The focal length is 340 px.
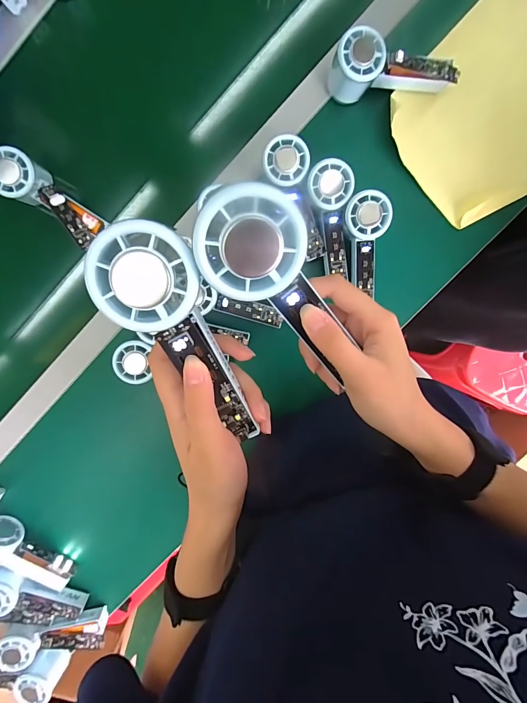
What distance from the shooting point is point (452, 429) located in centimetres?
24.6

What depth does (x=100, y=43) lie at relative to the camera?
578 millimetres

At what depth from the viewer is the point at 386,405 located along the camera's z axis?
22.3 cm

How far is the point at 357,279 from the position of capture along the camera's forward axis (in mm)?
464

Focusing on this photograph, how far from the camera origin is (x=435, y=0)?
0.44 metres

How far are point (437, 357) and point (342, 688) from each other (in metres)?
0.85

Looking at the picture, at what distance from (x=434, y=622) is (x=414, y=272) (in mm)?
431

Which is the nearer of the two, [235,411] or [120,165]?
[235,411]

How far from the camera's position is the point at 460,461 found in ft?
0.79

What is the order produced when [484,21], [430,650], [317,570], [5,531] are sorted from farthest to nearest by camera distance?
[5,531] → [484,21] → [317,570] → [430,650]

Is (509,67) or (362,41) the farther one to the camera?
(509,67)

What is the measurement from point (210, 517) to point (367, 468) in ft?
0.52

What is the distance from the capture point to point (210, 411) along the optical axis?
210 millimetres

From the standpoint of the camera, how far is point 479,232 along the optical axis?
48.0 cm

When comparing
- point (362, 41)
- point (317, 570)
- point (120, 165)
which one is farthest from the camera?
point (120, 165)

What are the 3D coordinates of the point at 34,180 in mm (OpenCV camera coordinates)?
(-290, -217, 433)

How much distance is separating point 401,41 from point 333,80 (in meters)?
0.10

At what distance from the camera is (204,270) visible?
0.18 meters

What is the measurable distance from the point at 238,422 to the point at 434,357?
0.82 metres

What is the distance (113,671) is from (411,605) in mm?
244

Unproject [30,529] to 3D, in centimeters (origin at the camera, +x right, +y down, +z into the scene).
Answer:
(-36.8, 28.1, 53.8)

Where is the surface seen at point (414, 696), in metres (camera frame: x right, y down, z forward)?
(0.072, 0.164, 0.163)

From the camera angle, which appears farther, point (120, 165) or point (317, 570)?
point (120, 165)
